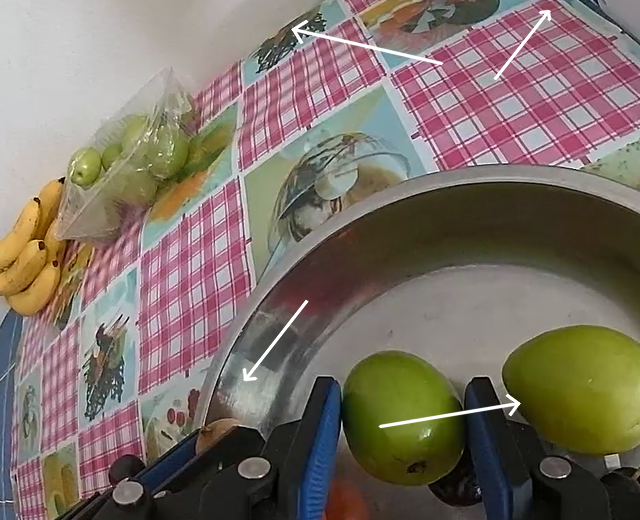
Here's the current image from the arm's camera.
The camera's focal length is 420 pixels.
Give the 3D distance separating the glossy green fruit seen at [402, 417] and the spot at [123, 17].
467 millimetres
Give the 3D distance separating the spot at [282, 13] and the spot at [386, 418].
415 millimetres
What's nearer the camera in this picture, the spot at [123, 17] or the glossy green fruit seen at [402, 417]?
The glossy green fruit seen at [402, 417]
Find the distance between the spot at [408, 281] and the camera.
177 millimetres
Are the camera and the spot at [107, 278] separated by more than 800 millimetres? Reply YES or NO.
NO
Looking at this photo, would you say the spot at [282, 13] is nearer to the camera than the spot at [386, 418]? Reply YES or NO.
NO
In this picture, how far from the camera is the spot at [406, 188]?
163 millimetres
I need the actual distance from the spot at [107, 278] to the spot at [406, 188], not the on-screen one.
327 millimetres
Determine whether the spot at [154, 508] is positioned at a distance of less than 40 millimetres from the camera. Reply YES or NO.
NO
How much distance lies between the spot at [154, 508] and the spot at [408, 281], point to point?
135 millimetres
